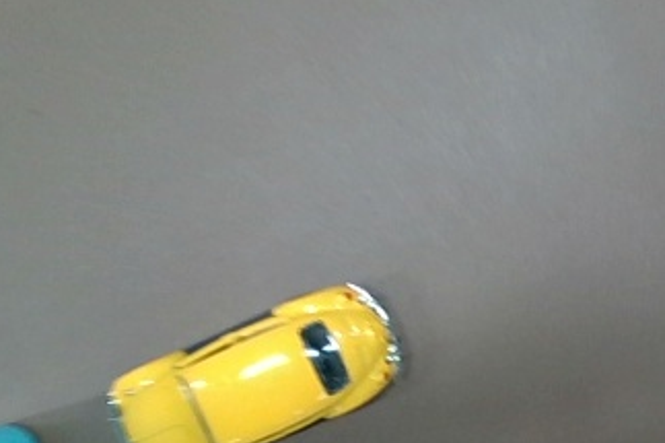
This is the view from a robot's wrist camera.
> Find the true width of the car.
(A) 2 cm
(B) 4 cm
(B) 4 cm
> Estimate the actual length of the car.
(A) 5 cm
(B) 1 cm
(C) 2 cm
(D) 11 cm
(D) 11 cm
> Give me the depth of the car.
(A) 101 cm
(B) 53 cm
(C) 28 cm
(C) 28 cm
